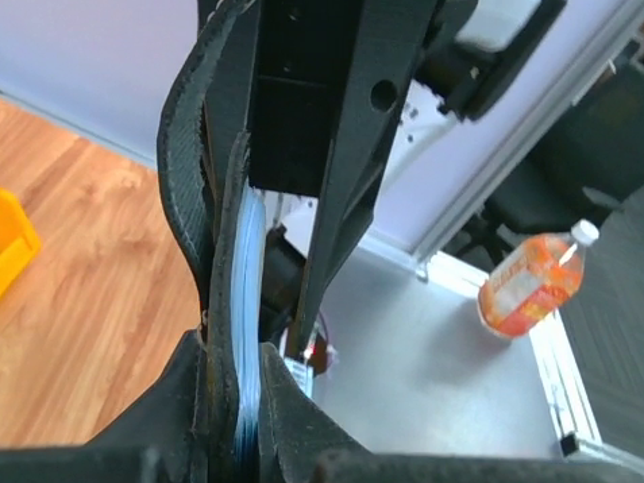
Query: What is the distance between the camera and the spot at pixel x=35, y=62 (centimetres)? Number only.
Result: 83
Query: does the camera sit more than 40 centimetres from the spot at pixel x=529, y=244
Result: yes
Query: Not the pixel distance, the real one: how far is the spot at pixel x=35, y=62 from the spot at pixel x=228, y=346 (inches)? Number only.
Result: 35
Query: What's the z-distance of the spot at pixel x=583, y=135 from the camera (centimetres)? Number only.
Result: 256
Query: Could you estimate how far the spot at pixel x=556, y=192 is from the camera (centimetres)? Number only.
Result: 257
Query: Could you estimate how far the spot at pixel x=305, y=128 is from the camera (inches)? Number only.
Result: 8
